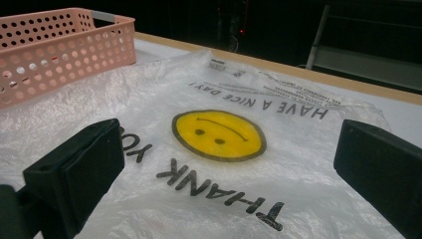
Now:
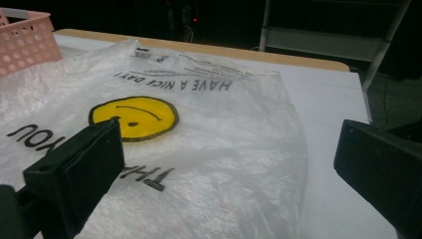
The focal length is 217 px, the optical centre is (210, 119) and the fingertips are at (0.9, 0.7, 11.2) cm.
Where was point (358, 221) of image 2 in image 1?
out of view
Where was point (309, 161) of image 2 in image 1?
out of view
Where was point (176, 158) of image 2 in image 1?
[275, 189]
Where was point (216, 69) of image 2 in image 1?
[300, 92]
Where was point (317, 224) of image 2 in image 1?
out of view
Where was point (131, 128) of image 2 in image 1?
[219, 146]
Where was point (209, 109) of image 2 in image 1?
[298, 135]
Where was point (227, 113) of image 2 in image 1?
[320, 143]
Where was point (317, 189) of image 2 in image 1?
out of view
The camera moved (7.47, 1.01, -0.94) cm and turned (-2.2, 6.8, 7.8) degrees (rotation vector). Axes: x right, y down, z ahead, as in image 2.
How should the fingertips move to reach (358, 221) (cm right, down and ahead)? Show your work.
Match in image 1: out of view, so can't triangulate
Depth ~ 16.3 cm
Right of the camera ~ 11.3 cm
Down from the camera ~ 7.8 cm
From the fingertips = (right, down, depth) - fingertips = (11.3, 7.8, 16.3) - (0.9, 0.7, 11.2) = (10.4, 7.1, 5.1) cm
Between the fingers? no
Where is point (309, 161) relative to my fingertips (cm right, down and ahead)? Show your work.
Match in image 1: out of view, so can't triangulate
Depth ~ 20.8 cm
Right of the camera = (x - centre x) * depth / focal length = (309 - 210) * 20.8 / 217 = 9.5 cm
Down from the camera = (y - centre y) * depth / focal length = (161 - 119) * 20.8 / 217 = 4.0 cm
From the fingertips = (right, down, depth) - fingertips = (9.5, 4.0, 20.8) - (0.9, 0.7, 11.2) = (8.6, 3.3, 9.6) cm
Between the fingers? no
